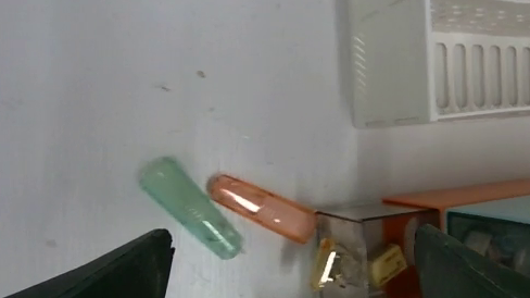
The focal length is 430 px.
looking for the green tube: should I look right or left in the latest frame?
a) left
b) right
a) left
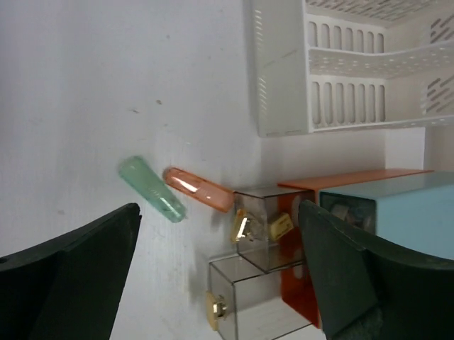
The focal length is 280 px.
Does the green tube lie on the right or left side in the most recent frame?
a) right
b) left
b) left
